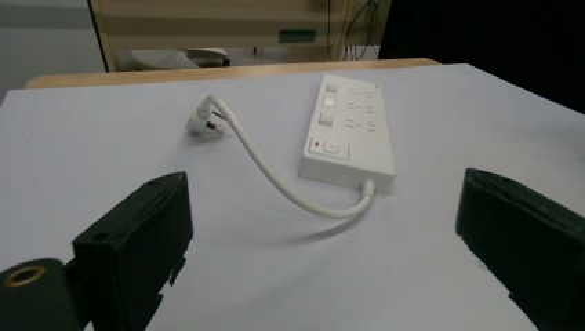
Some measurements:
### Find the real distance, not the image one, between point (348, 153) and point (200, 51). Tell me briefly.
Straight line: 192 cm.

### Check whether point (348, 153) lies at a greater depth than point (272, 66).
No

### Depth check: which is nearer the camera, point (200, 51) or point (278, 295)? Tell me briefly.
That would be point (278, 295).

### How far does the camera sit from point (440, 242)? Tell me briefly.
Maybe 24 cm.

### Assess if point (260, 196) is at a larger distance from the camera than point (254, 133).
No

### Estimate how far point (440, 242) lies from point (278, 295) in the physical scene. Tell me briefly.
Estimated: 14 cm.

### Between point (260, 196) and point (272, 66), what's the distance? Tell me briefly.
Looks like 37 cm.

